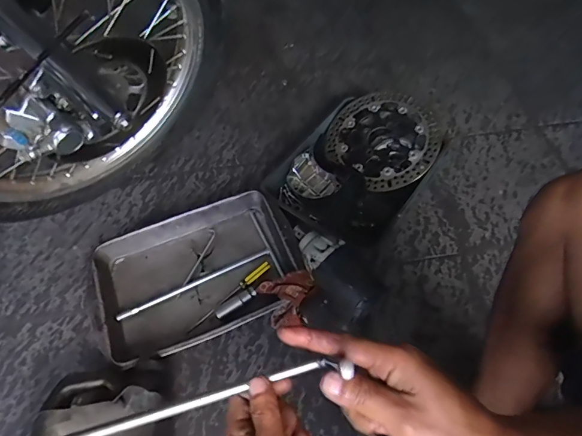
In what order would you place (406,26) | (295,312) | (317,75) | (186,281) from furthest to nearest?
(406,26) > (317,75) > (186,281) > (295,312)

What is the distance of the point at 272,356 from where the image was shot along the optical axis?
0.67m

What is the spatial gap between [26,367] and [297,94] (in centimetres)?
76.3

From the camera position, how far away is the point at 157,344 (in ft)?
2.22

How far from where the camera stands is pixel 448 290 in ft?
2.32

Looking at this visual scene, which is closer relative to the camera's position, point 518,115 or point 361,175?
point 361,175

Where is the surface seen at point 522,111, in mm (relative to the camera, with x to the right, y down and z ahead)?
(534, -246, 898)

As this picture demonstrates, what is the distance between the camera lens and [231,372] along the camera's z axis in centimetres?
65.8

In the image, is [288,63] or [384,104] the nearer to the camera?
[384,104]

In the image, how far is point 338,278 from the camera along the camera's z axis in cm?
48.6

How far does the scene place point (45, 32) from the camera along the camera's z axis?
17.06 inches

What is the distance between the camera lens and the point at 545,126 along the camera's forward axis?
34.23 inches

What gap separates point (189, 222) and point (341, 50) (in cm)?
59.7

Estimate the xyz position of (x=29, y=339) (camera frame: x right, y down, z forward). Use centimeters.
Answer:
(-44.1, 20.6, 70.3)

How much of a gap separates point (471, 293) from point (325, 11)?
821mm

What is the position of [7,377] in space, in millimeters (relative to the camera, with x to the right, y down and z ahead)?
(-454, 256, 669)

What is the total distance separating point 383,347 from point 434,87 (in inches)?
31.15

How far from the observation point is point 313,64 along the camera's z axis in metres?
1.02

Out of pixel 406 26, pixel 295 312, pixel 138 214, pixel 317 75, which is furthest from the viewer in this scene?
pixel 406 26

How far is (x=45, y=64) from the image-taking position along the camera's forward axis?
46.8 cm

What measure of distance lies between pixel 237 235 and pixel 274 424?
1.652 ft

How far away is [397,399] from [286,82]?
0.89 m

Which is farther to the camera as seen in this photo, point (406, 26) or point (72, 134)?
point (406, 26)
